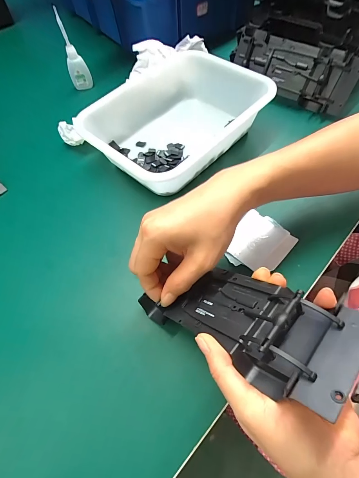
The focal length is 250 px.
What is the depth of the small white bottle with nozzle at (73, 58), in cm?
44.6
